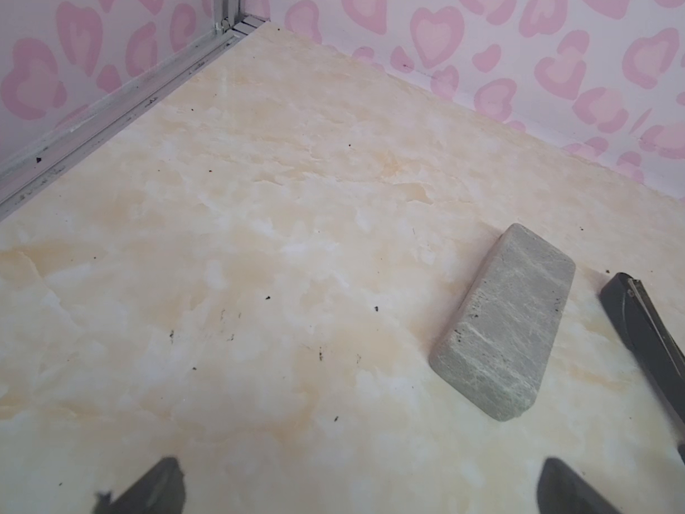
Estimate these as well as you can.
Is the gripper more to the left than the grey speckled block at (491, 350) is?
Yes
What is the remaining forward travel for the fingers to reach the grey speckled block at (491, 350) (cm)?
Roughly 13.6 centimeters ahead of the tips.
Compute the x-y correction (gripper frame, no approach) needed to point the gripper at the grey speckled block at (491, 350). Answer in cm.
Move 9.2 centimeters right and 7.2 centimeters down.
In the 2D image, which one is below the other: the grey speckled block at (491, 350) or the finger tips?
The finger tips appear below the grey speckled block at (491, 350) in the 2D image.
